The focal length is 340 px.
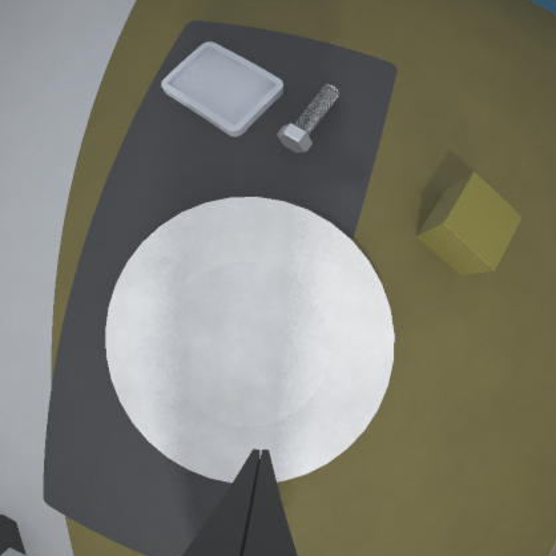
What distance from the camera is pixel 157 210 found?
0.894ft

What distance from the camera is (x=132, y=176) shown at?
0.903ft

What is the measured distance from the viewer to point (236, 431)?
0.835 feet

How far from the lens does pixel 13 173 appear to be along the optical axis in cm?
108.0

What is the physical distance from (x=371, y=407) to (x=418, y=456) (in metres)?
0.08

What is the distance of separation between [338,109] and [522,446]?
0.38 meters

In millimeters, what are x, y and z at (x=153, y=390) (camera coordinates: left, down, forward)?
(102, 91, 253)

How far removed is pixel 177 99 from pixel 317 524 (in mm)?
413

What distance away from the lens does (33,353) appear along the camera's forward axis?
1032 mm

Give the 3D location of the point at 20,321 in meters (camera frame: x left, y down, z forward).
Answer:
(0.996, 0.155, 1.040)

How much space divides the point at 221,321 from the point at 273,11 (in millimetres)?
323

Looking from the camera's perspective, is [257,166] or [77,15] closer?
[257,166]

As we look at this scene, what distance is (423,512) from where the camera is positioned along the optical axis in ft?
0.82

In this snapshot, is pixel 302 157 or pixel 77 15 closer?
pixel 302 157

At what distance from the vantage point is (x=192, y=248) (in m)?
0.26

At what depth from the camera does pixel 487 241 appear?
213 millimetres
